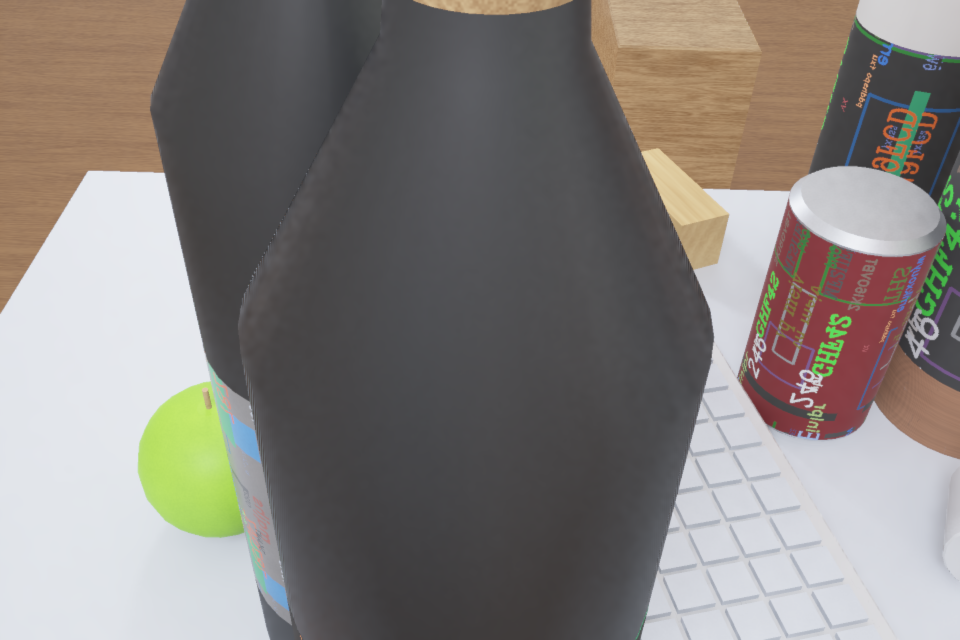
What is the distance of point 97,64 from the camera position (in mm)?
2694

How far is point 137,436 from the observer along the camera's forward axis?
0.457 meters

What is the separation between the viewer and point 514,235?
135 millimetres

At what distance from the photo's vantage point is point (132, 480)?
43.7cm

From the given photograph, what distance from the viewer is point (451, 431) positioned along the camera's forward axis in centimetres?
14.2

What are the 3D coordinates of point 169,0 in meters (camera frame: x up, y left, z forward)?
(1.034, 1.005, 3.048)

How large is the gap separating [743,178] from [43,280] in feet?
6.630

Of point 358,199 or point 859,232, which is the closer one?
point 358,199

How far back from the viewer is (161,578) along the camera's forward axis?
398mm

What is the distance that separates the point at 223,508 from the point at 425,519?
253 mm

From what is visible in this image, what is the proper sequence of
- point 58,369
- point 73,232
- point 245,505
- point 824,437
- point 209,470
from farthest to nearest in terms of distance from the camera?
1. point 73,232
2. point 58,369
3. point 824,437
4. point 209,470
5. point 245,505

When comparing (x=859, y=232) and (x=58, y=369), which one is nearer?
(x=859, y=232)

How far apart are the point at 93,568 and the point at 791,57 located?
2.836 metres

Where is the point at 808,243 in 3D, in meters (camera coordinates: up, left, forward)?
(0.033, -0.140, 0.403)

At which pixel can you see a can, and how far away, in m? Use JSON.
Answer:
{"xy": [837, 298], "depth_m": 0.406}

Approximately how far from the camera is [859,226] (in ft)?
1.293

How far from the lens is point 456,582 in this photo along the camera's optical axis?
0.160 meters

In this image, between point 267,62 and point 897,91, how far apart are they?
14.96 inches
